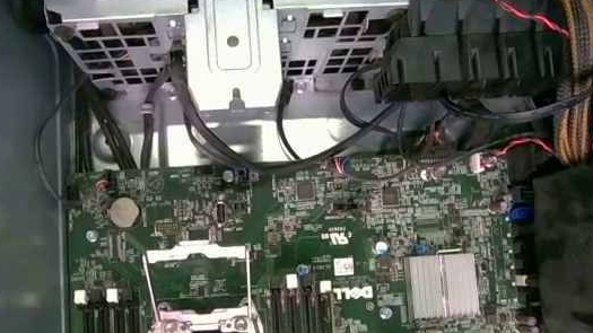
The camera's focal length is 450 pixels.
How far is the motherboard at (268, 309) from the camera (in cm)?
29.1
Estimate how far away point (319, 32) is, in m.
0.26
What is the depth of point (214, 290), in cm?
30.0
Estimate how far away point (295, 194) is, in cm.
30.6
